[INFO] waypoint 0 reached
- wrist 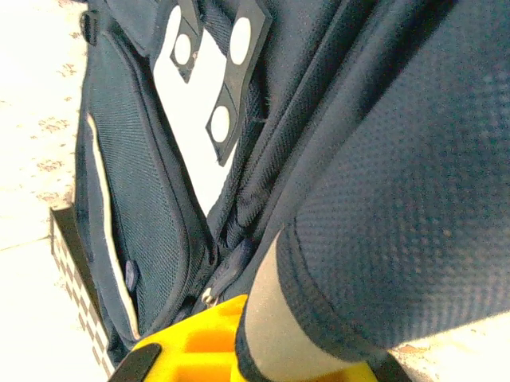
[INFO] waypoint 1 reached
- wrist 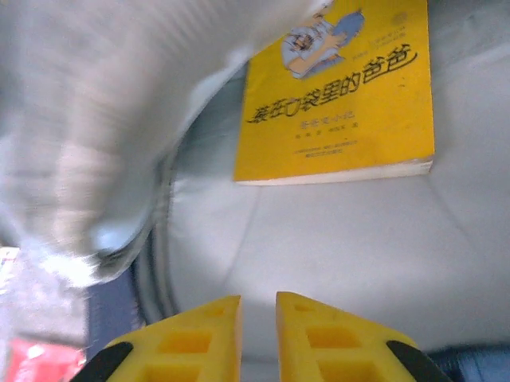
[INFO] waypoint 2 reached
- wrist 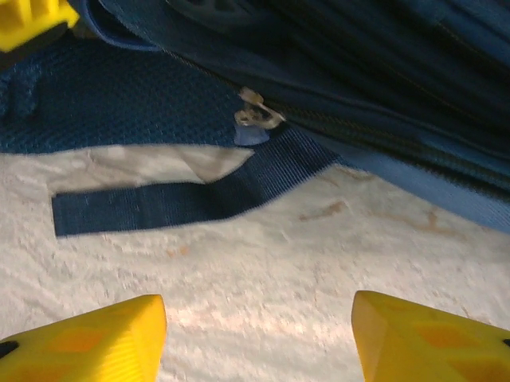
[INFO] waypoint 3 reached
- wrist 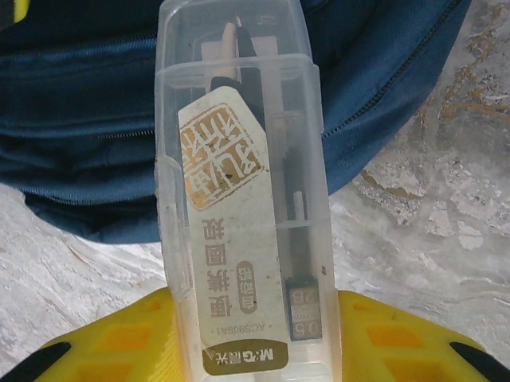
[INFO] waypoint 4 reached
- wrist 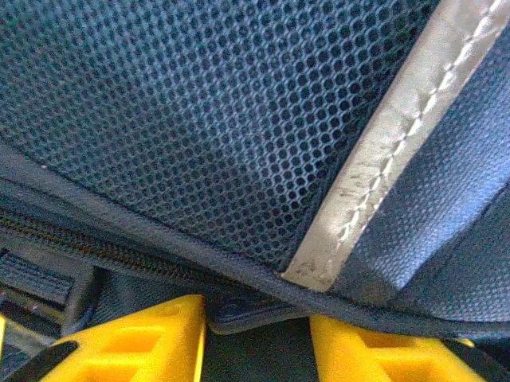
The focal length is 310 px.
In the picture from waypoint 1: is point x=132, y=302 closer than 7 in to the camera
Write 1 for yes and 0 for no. 0
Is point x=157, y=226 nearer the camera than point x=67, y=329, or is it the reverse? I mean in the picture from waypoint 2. point x=67, y=329
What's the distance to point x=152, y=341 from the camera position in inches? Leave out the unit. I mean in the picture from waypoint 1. 2.6
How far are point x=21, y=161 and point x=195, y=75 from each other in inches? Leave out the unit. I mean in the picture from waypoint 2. 4.6
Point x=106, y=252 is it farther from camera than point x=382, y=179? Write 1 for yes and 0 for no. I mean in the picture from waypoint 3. 1
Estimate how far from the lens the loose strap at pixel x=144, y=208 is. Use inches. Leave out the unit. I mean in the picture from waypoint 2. 6.7
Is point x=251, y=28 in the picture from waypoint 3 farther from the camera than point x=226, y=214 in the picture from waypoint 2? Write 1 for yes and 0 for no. 0
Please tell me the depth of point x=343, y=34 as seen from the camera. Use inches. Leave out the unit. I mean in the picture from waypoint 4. 2.4
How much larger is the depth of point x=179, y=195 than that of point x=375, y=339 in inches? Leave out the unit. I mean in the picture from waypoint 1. 9.8
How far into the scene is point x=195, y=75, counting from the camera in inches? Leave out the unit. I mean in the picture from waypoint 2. 6.3
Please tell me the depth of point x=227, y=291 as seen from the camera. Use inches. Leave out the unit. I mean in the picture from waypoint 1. 9.9
